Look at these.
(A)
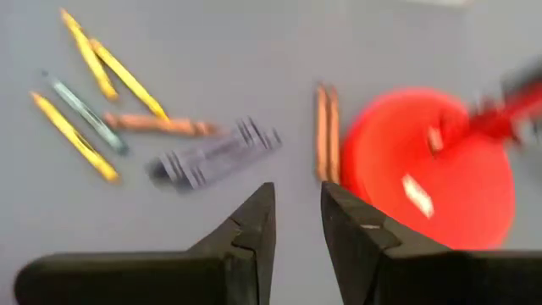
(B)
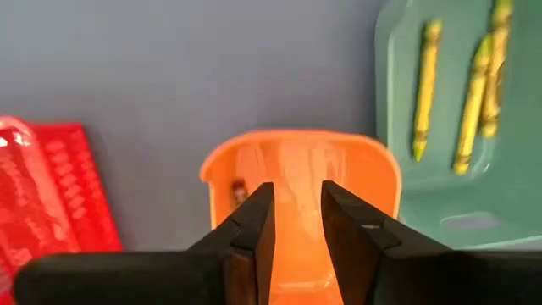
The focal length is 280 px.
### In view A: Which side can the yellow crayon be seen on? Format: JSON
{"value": "left"}

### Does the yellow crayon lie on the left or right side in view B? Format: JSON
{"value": "right"}

